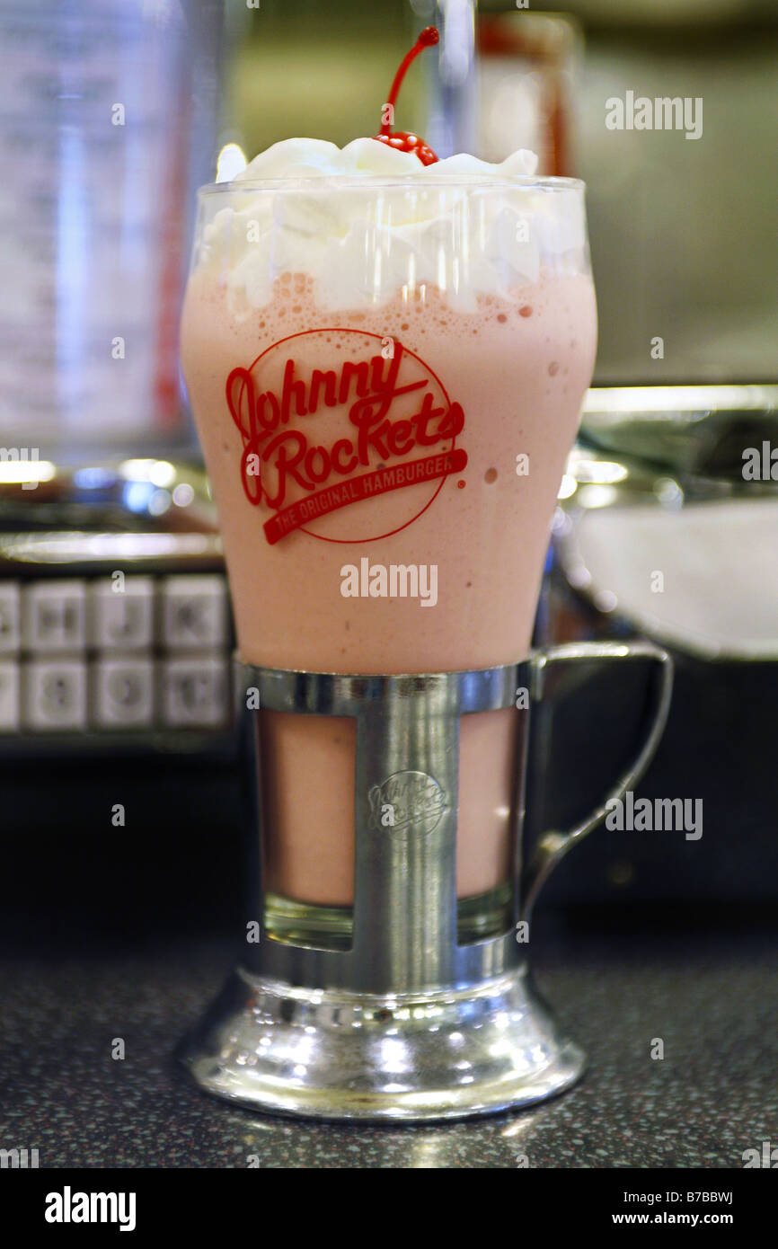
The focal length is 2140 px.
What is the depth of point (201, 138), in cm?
58.0
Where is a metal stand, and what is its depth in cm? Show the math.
Location: (405, 928)
Edges: (352, 1115), (468, 673)
Apparent size = √((468 − 352)² + (1115 − 673)²) = 457 px
Physical size ≈ 10.1 cm
Depth = focal length × physical size / apparent size = 2140 × 10.1 / 457 = 47.3 cm
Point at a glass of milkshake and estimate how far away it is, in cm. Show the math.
Location: (384, 532)
Edges: (376, 1117), (391, 135)
Apparent size = √((391 − 376)² + (1117 − 135)²) = 982 px
Physical size ≈ 21.2 cm
Depth = focal length × physical size / apparent size = 2140 × 21.2 / 982 = 46.2 cm
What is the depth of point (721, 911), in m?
0.57
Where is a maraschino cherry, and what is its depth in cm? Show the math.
Location: (403, 135)
Edges: (402, 151), (426, 26)
Apparent size = √((426 − 402)² + (151 − 26)²) = 127 px
Physical size ≈ 2.8 cm
Depth = focal length × physical size / apparent size = 2140 × 2.8 / 127 = 47.2 cm
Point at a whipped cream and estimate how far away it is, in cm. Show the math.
Location: (390, 225)
Edges: (202, 225), (585, 225)
Apparent size = 585 − 202 = 383 px
Physical size ≈ 8.1 cm
Depth = focal length × physical size / apparent size = 2140 × 8.1 / 383 = 45.3 cm
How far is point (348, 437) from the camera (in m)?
0.45
